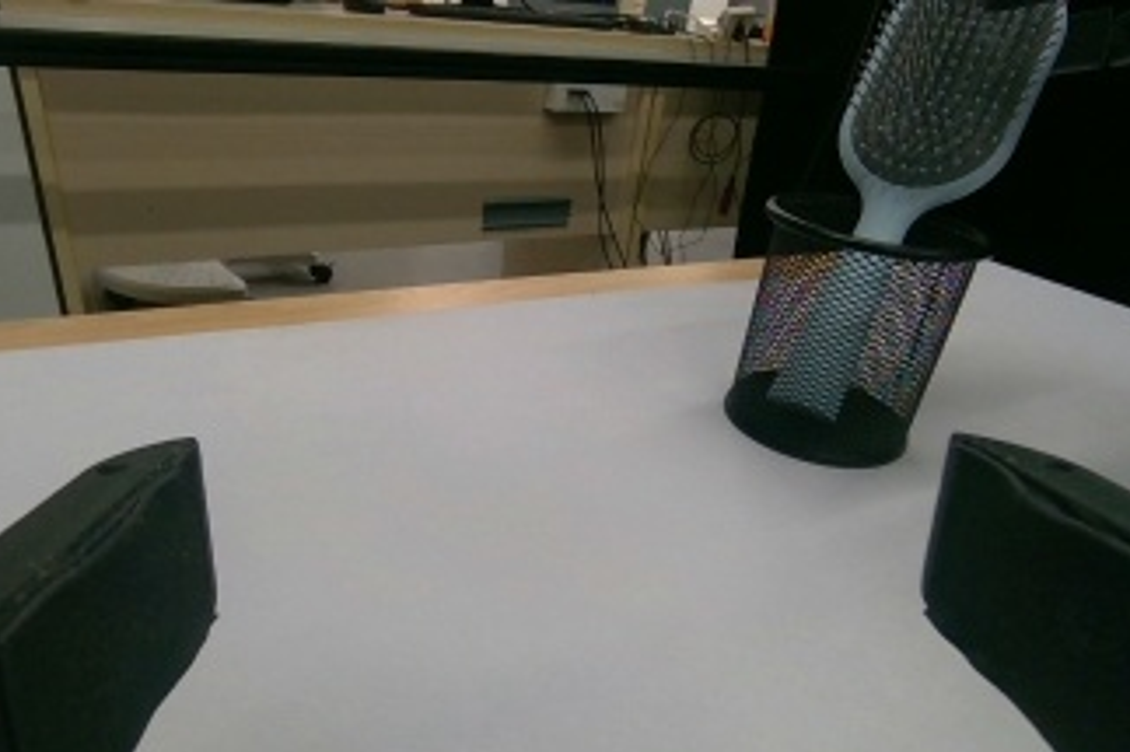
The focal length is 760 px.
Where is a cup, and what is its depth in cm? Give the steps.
Position in the image: (837, 358)
Endpoints: (823, 464), (874, 243)
Size in the image = √((874 − 823)² + (464 − 243)²) = 227 px
Real size ≈ 9.6 cm
Distance from the camera = focal length × real size / size in the image = 760 × 9.6 / 227 = 32.1 cm
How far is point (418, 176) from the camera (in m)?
1.484
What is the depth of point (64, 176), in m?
1.225
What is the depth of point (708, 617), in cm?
23.9
